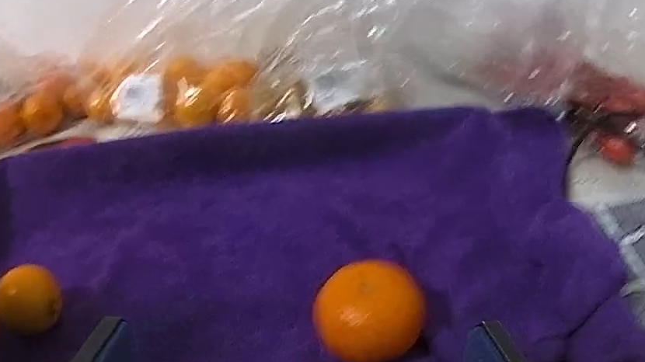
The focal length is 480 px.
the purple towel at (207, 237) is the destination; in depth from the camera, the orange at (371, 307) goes farther
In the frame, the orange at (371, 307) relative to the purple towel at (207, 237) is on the right.
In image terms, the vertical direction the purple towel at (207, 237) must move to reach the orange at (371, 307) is down.
